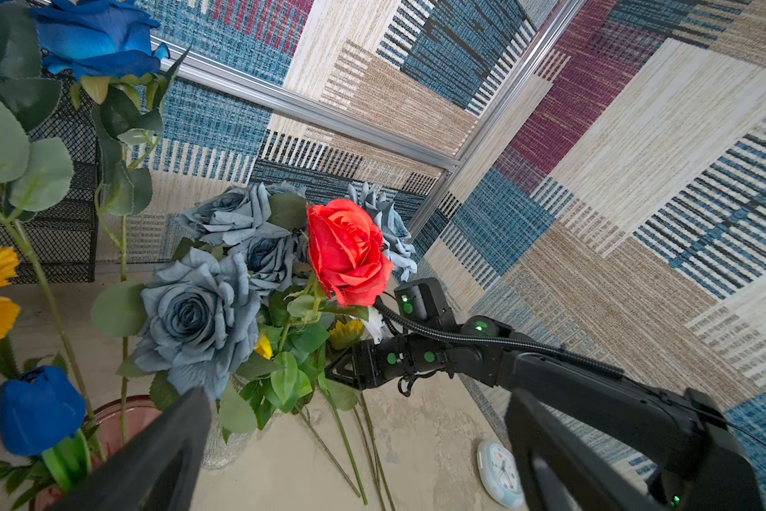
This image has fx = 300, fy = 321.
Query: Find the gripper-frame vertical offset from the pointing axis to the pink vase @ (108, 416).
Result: Down 0.145 meters.
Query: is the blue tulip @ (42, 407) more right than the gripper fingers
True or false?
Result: False.
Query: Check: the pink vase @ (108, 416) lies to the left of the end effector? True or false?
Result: True.
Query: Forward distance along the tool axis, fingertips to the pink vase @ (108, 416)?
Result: 0.092 meters.
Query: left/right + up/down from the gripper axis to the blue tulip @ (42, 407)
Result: Left 0.171 meters; down 0.059 meters.
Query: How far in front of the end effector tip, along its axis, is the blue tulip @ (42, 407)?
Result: 0.040 meters.
